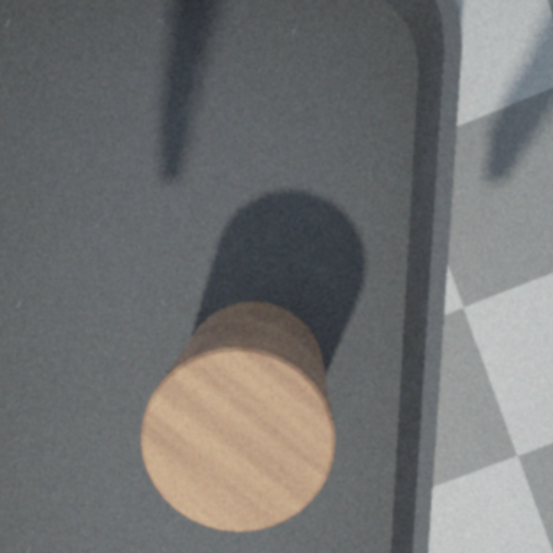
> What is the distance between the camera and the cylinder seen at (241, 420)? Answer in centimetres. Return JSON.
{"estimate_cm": 13.2}
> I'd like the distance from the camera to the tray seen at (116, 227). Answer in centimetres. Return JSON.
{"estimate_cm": 18.2}
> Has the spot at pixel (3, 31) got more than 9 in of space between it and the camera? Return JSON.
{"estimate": false}
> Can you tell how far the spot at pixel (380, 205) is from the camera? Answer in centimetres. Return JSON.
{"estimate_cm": 17.9}
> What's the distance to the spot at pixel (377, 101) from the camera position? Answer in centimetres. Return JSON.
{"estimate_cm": 17.5}
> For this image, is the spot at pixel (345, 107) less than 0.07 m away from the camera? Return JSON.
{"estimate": false}
